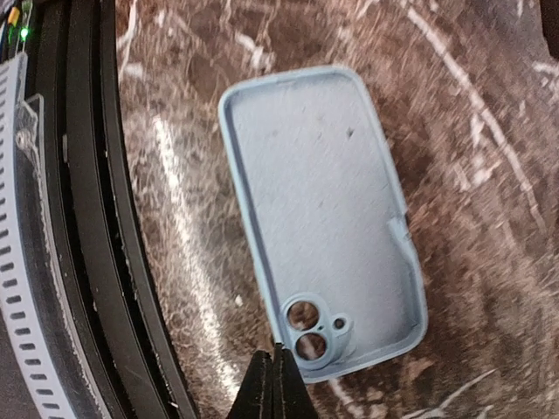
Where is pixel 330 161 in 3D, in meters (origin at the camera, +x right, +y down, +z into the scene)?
(0.030, -0.025, 0.147)

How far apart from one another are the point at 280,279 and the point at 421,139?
0.107 metres

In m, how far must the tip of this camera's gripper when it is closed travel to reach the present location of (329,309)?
0.054

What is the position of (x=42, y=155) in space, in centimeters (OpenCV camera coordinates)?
(-14.2, -3.4, 14.7)

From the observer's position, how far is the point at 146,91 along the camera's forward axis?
0.499 ft

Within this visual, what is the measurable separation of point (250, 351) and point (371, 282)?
70mm

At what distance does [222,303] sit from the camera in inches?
5.60

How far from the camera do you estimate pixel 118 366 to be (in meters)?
0.139

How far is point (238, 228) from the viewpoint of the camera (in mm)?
145

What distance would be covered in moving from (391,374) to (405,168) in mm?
112

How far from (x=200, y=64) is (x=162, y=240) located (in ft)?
0.327

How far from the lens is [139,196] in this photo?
14.7cm

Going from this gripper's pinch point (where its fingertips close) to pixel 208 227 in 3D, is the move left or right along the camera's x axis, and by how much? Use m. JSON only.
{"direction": "left", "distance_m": 0.031}

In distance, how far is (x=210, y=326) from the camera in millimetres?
141

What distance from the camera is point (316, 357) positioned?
0.139 metres

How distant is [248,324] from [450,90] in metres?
0.177

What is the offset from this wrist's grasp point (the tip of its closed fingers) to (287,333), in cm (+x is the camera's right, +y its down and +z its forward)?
(0.8, 0.9, 4.5)

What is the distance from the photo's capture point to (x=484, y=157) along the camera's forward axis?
0.483 feet

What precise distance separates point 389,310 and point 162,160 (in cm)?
14.1

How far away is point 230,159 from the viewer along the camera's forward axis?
0.467 feet

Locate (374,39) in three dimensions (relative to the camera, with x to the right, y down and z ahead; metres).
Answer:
(0.062, -0.103, 0.153)

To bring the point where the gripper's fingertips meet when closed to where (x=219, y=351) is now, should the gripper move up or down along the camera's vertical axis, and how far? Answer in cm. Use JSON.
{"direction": "down", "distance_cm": 2.0}
